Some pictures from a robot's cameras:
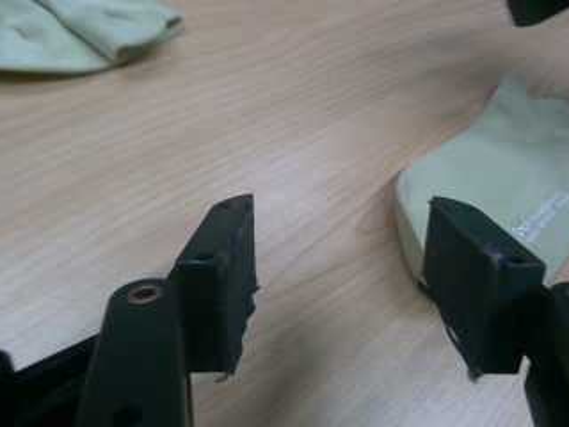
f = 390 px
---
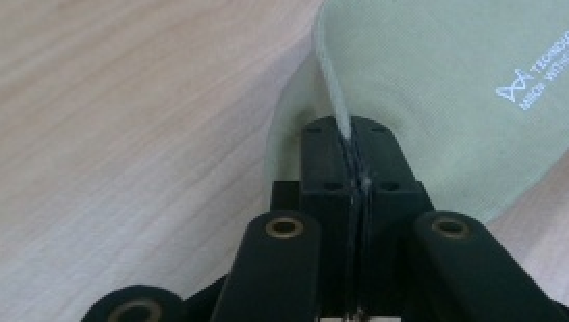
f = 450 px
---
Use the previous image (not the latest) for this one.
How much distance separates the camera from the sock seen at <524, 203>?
18.0 cm

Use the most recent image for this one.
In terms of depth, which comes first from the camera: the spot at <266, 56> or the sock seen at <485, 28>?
The sock seen at <485, 28>

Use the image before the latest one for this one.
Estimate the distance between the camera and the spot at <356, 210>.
16.6 cm

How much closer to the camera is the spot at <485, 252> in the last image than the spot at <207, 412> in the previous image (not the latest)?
4.6 cm

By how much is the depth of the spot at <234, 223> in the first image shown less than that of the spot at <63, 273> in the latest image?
6.1 cm

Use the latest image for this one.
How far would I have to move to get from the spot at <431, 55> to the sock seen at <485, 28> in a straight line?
2.0 cm

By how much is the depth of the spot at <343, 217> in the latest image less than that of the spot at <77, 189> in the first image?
6.8 cm

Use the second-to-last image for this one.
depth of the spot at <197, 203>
15.4 cm

